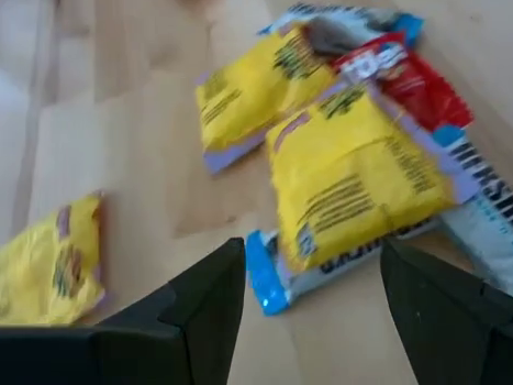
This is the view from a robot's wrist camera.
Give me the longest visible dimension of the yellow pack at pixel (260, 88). Roughly 66 mm
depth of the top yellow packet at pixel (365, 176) Roughly 128 mm
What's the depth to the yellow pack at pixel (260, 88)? Roughly 175 mm
